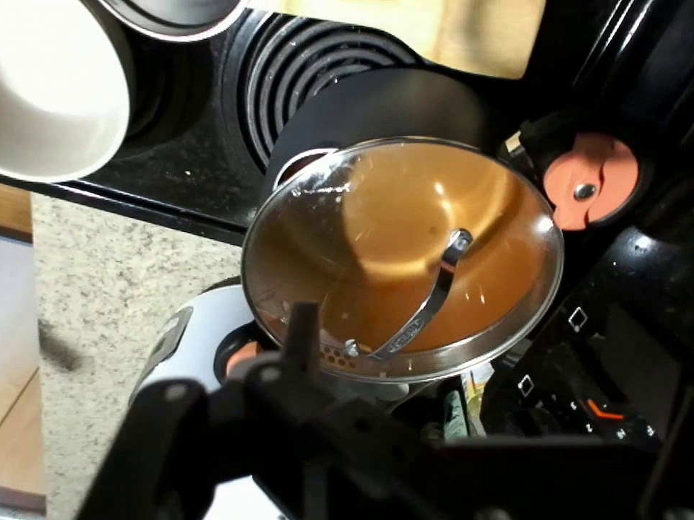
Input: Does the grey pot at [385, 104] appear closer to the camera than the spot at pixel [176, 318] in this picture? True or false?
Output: True
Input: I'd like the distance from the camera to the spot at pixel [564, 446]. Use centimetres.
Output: Around 9.4 centimetres.
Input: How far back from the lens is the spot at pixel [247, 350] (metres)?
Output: 0.502 metres from the camera.
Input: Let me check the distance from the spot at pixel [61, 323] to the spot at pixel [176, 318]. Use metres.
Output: It comes to 0.195 metres.
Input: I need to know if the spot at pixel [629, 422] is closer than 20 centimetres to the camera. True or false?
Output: False
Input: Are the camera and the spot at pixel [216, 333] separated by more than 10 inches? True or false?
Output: True
